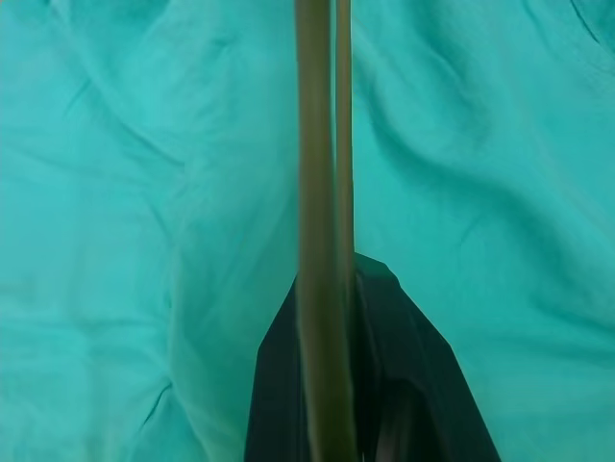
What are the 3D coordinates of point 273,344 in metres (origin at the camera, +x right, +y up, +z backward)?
(-0.006, -0.020, -0.069)

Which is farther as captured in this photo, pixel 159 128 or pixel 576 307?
pixel 159 128

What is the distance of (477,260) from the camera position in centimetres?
13.0

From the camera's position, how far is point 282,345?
6.9 centimetres

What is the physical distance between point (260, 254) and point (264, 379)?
0.075 metres

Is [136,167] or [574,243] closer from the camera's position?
[574,243]

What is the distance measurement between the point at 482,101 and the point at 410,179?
0.040 meters

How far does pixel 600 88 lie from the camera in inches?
5.80

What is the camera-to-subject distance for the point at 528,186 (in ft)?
0.416

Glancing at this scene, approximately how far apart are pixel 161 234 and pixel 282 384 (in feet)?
0.398

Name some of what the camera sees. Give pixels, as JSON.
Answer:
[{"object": "wire", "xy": [316, 240]}]

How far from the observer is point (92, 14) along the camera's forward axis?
0.671ft

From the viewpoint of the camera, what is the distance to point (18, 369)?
16.4 cm

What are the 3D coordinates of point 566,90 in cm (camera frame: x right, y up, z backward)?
(10.1, 5.6, -14.8)

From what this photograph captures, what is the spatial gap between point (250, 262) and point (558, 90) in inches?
5.39

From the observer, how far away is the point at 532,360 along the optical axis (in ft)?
0.404

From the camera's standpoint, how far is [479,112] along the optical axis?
0.452 ft

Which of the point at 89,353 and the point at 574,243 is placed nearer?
the point at 574,243
